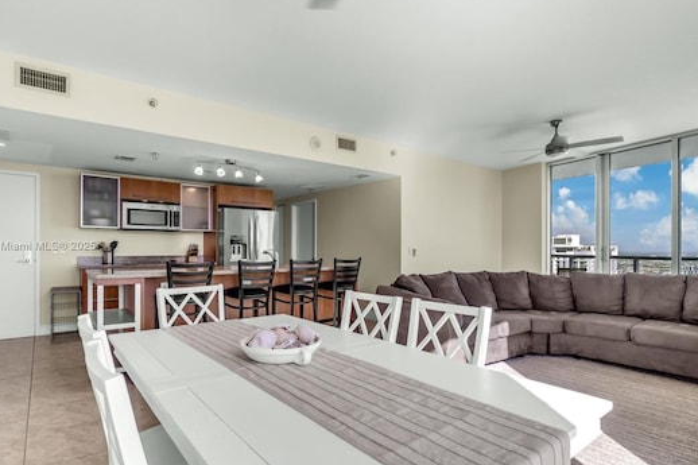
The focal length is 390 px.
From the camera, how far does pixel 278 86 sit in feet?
11.3

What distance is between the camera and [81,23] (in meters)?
2.51

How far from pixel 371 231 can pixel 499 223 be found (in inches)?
98.7

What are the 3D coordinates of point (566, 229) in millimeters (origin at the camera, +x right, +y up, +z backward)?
(3468, 36, -6162)

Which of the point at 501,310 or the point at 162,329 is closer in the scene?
the point at 162,329

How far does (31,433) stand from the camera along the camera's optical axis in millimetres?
2420

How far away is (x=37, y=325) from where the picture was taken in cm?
516

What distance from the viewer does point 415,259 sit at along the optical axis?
18.4 ft

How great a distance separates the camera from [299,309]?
5062 millimetres

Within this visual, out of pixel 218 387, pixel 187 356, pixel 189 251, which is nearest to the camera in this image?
pixel 218 387

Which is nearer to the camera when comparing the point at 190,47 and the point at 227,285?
the point at 190,47

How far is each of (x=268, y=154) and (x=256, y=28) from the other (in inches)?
72.8

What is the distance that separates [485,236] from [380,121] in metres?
3.30

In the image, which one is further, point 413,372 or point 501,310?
point 501,310

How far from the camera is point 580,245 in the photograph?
599 centimetres

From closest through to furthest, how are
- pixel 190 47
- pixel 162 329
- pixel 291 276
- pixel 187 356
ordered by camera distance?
pixel 187 356 → pixel 162 329 → pixel 190 47 → pixel 291 276

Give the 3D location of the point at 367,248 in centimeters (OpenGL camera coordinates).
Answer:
(29, -26, -601)

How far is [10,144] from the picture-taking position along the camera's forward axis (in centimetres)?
412

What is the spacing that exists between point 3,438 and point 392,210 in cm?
450

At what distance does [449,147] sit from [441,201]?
90cm

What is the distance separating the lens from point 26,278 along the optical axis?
5.13m

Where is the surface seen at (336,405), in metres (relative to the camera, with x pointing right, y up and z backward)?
(-0.04, -0.49, -1.09)

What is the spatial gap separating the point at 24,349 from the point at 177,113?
3.28 metres
